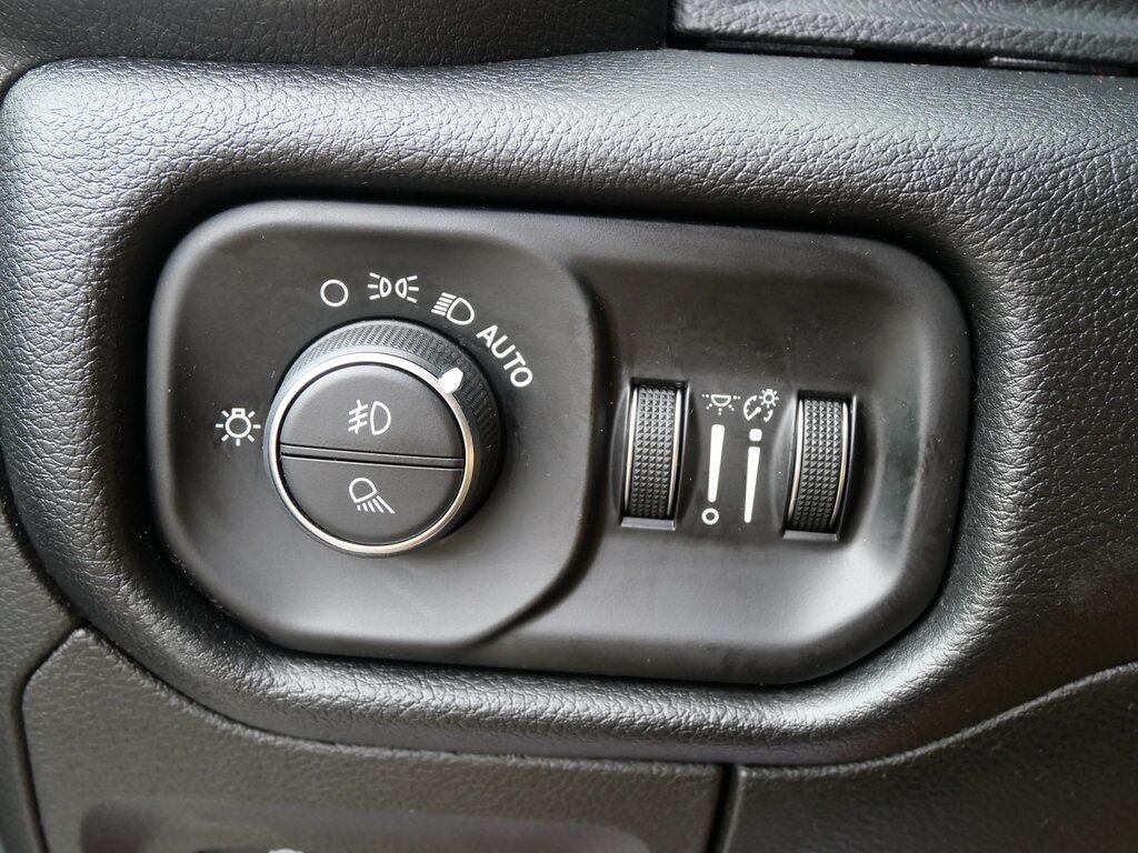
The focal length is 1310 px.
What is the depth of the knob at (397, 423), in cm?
23.5
